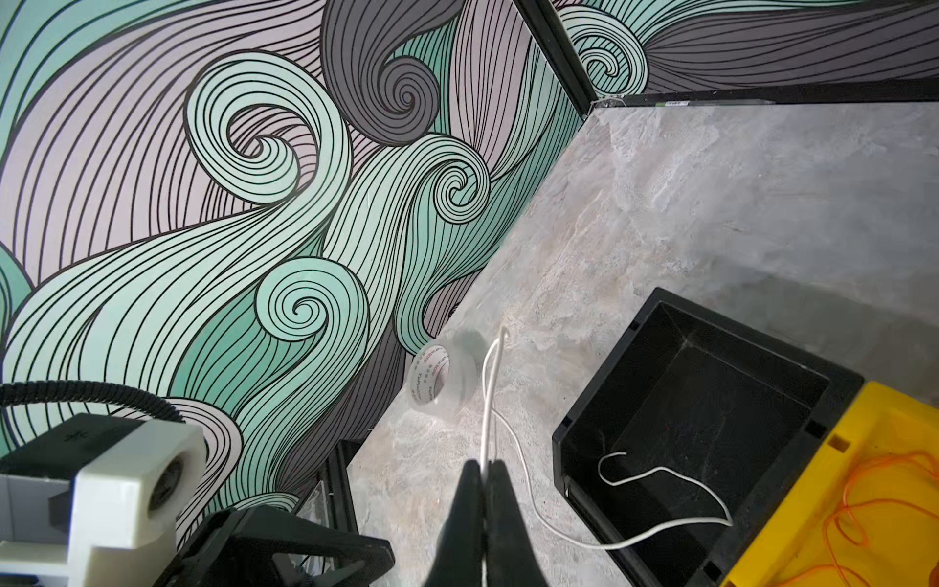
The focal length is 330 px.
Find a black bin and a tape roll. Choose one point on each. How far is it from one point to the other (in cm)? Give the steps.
Black bin: pixel (715, 402), depth ≈ 26.7 cm
Tape roll: pixel (441, 382), depth ≈ 43.9 cm
Difference across the image ≈ 24.4 cm
Depth difference = 43.9 - 26.7 = 17.2 cm
Total distance = √(difference across the image² + depth difference²) = √(24.4² + 17.2²) = 29.9 cm
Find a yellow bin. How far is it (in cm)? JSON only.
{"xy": [865, 424], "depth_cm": 16.1}
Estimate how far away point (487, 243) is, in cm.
61.6
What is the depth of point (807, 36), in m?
0.32
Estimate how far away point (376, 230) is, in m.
0.51
